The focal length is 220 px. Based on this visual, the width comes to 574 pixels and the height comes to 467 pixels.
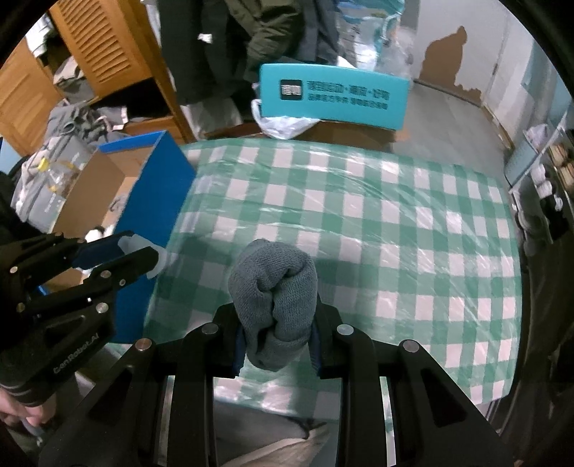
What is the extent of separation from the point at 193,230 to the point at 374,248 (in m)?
0.261

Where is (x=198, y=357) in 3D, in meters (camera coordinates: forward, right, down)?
(0.063, -0.027, 0.042)

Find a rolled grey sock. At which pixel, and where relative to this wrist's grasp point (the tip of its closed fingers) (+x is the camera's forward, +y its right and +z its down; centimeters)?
[274,287], offset (-4.4, -0.2, -1.5)

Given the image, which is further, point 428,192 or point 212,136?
point 212,136

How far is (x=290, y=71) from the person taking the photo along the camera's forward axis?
0.390 meters

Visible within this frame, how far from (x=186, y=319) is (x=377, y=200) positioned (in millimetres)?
324

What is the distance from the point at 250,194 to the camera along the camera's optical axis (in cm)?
33.6

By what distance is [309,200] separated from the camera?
327 mm

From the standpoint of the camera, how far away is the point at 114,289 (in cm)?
10.0

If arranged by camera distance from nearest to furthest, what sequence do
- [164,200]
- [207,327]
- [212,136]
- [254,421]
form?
[207,327] → [254,421] → [164,200] → [212,136]

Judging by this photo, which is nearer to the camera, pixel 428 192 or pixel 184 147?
pixel 428 192

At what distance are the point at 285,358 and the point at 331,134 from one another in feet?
1.758

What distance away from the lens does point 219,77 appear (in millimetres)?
476

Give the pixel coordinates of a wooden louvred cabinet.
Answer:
(100, 54)

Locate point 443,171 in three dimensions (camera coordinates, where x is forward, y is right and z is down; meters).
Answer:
(0.296, 0.288, -0.107)

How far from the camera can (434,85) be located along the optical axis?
999 millimetres

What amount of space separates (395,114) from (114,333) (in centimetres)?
58.0

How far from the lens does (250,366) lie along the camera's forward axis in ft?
0.755

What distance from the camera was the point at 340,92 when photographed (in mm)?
404
